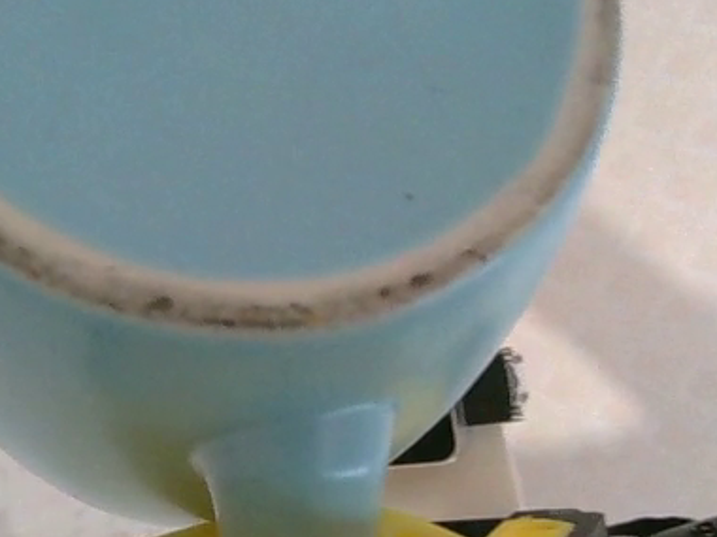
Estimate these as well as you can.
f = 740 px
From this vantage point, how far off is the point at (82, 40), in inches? It's about 1.9 in away.
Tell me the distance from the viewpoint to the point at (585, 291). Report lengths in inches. Close to 26.4 in.
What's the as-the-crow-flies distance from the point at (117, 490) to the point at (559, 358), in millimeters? It's about 634 mm.
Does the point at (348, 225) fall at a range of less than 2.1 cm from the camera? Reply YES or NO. NO
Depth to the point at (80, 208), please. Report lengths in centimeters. The point at (80, 208) sits about 4.4 cm away.
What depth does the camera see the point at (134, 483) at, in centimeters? Depth: 6.6 cm.
